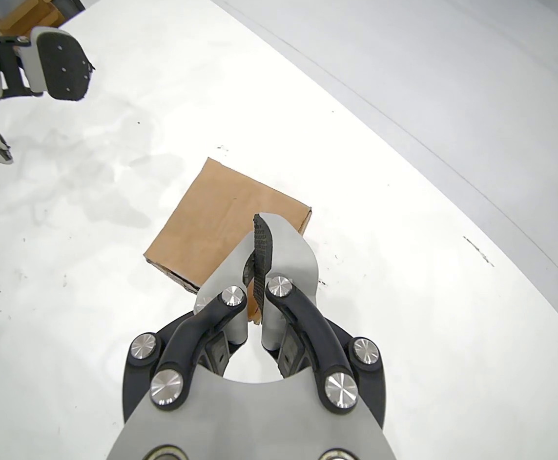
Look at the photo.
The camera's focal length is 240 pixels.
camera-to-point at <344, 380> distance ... 5.9 centimeters
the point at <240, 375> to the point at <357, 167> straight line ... 22.9 centimeters
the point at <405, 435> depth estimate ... 18.8 centimeters
